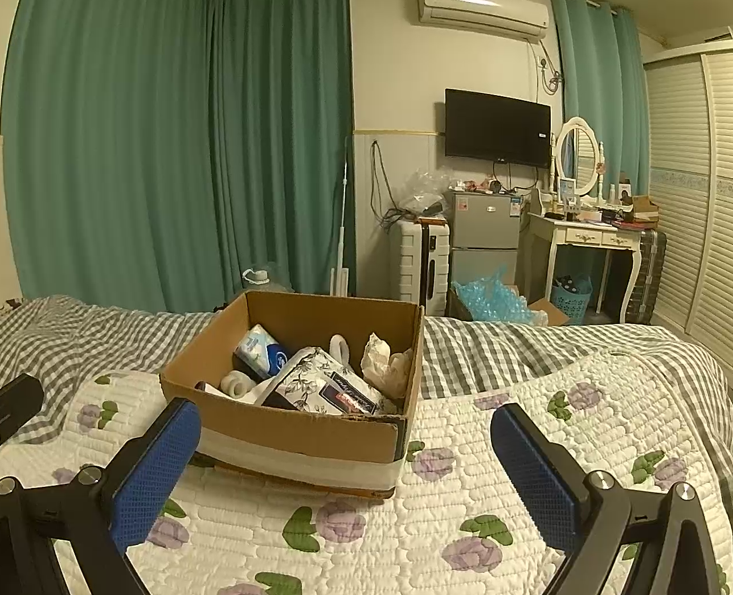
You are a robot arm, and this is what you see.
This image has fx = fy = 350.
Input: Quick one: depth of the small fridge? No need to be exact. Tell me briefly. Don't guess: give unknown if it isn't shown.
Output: Relative to the camera, the small fridge sits at a depth of 1737 mm.
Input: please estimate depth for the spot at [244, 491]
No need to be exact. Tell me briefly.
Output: The spot at [244, 491] appears at a camera distance of 275 mm.
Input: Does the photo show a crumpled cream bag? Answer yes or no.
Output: yes
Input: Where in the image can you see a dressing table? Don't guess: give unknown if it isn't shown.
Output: [581, 238]
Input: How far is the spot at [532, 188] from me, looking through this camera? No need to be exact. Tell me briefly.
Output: The spot at [532, 188] appears at a camera distance of 1937 mm.
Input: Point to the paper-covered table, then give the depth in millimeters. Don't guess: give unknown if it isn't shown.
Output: unknown
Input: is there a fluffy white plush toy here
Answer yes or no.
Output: no
